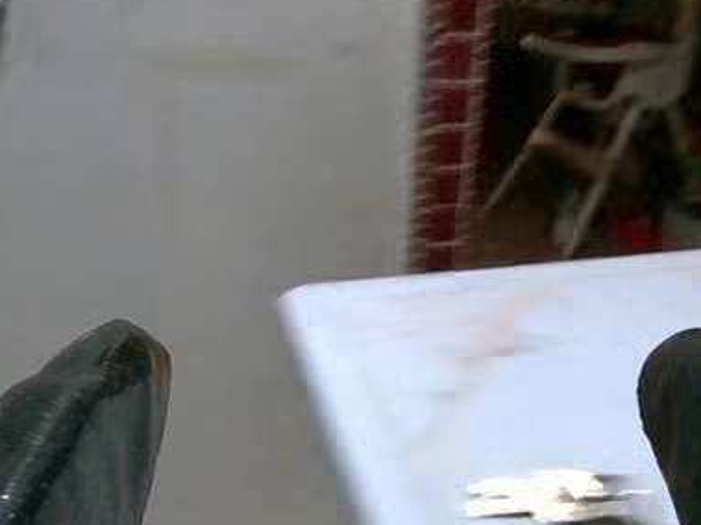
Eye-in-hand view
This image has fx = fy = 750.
The image puts the spot at (307, 315) at a depth of 489 mm.
The image puts the spot at (82, 422) at a depth of 70 mm.
The image puts the spot at (411, 34) at a depth of 884 mm.
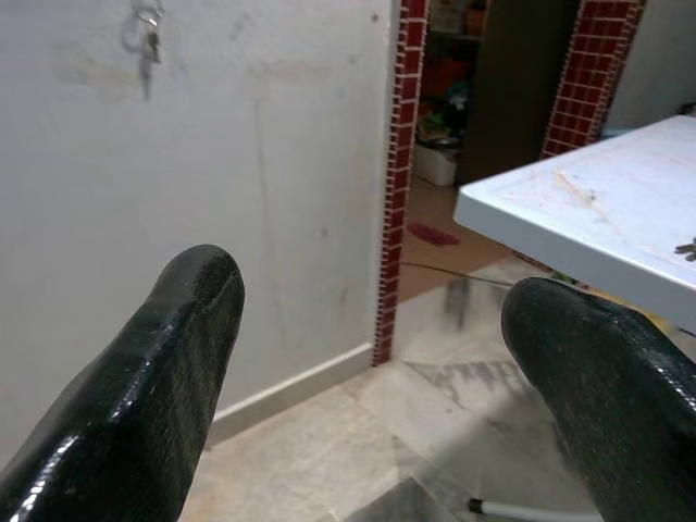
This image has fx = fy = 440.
The image puts the spot at (467, 418) at a depth of 1123 mm.
The image puts the spot at (600, 288) at a depth of 441 mm.
The image puts the spot at (454, 404) at a depth of 1164 mm.
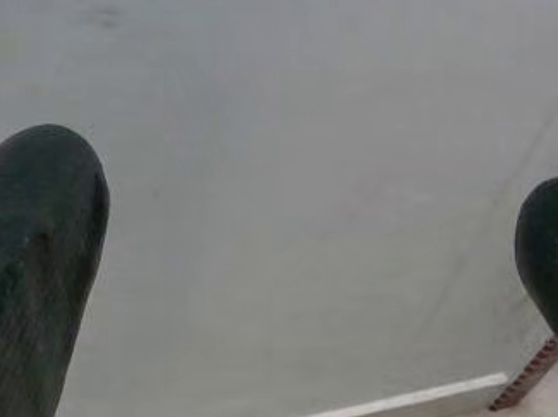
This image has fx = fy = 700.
The image puts the spot at (47, 157) at a depth of 92 mm.
The image puts the spot at (357, 393) at a depth of 979 mm.
The image puts the spot at (189, 115) at a depth of 502 mm.
